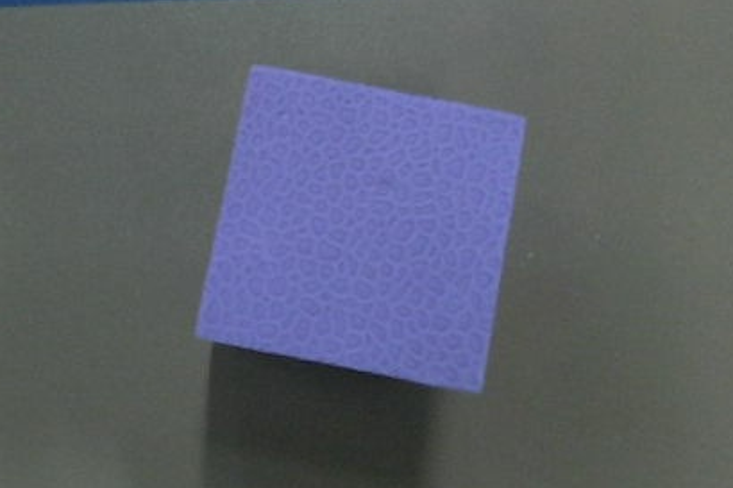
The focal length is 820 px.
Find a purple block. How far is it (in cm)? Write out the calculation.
Pixel: (358, 260)
Edges: (224, 201), (502, 255)
Span in pixels = √((502 - 224)² + (255 - 201)²) = 283 px
Real span ≈ 6.1 cm
Distance from the camera = focal length · real span / span in pixels = 820 · 6.1 / 283 = 17.7 cm
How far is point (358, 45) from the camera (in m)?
0.24
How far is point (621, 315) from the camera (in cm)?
23.5
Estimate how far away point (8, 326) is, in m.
0.23
